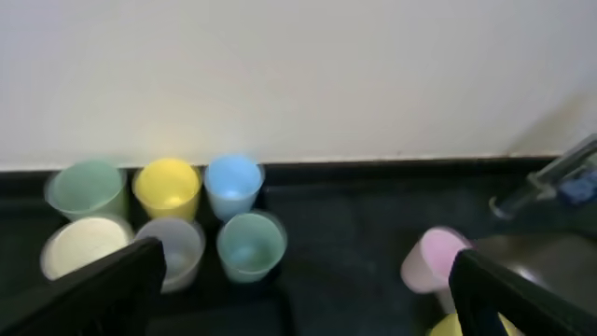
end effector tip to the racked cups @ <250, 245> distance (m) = 0.30
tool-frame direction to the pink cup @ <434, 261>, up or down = down
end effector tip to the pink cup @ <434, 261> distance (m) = 0.39
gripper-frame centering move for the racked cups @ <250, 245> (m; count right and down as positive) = (-0.07, 0.19)
